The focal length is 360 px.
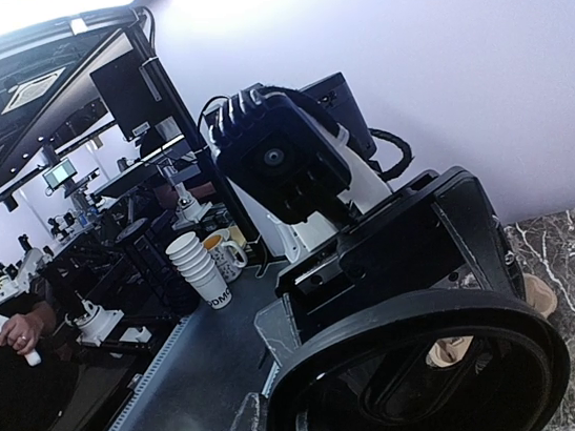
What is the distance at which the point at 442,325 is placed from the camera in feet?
0.221

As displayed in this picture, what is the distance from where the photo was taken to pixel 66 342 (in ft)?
3.236

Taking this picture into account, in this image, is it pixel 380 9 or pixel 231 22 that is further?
pixel 231 22

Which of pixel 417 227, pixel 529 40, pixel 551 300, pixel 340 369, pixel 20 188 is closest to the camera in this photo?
pixel 340 369

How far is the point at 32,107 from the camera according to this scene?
371.8cm

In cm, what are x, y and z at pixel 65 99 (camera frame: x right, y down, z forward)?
(-290.3, -154.7, 395.6)

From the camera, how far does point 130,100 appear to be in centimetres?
89.4

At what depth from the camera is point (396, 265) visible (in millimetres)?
162

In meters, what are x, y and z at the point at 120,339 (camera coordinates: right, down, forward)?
(-0.517, 0.380, 0.988)

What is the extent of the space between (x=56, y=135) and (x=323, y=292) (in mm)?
4625

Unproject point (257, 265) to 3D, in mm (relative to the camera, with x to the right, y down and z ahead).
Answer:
(-85, 140, 1002)

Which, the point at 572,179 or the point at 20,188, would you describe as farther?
the point at 20,188

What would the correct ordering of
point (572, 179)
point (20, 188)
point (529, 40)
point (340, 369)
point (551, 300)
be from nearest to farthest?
point (340, 369)
point (551, 300)
point (529, 40)
point (572, 179)
point (20, 188)

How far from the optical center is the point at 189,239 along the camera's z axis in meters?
0.847

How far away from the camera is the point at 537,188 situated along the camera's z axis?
2.132ft

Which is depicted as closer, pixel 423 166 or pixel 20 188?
pixel 423 166

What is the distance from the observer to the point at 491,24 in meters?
0.519

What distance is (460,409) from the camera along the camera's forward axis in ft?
0.339

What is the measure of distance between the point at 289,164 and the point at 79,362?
1.168 meters

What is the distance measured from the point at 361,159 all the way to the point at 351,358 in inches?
6.34

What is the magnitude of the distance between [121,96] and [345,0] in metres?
0.640

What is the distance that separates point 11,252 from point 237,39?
335.5 centimetres

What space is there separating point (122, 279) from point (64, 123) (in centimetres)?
234.2
